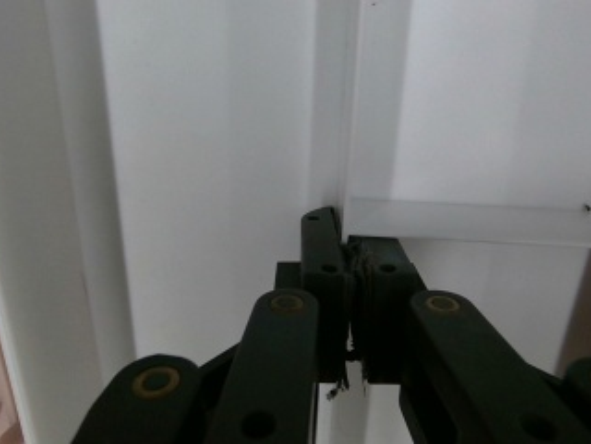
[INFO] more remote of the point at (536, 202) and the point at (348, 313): the point at (536, 202)
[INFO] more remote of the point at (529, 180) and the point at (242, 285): the point at (242, 285)
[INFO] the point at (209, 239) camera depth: 17.5 centimetres
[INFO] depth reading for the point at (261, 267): 17.6 centimetres
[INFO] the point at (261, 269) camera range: 17.6 centimetres
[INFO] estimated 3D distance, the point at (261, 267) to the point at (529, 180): 11.5 centimetres
